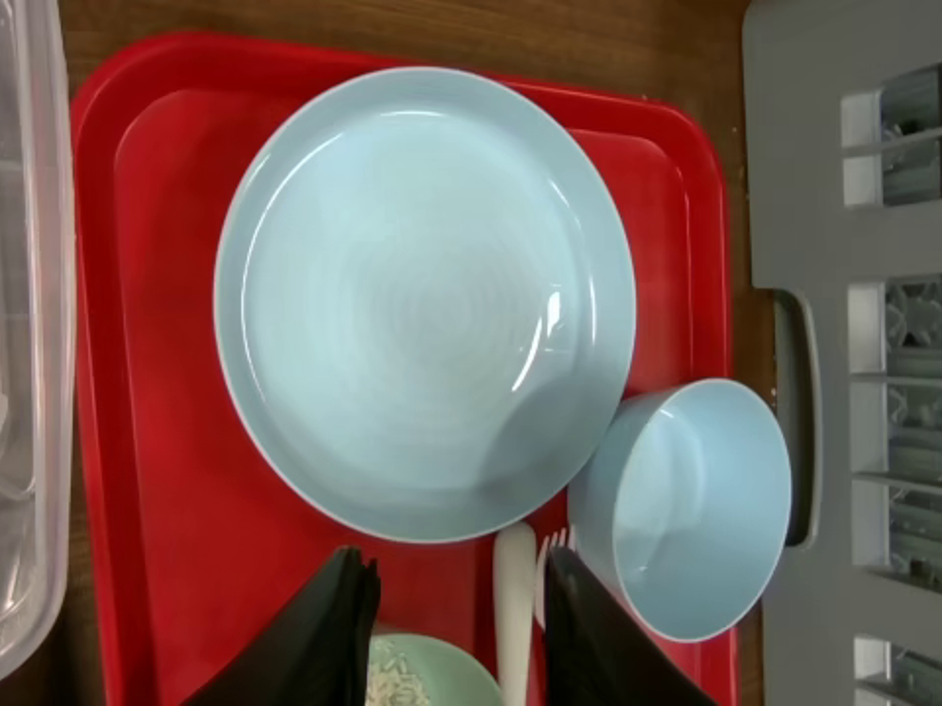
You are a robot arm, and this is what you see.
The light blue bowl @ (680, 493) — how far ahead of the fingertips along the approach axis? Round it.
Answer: 20 cm
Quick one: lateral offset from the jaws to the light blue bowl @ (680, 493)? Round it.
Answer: 12 cm to the right
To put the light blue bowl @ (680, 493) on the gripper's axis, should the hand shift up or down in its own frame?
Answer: down
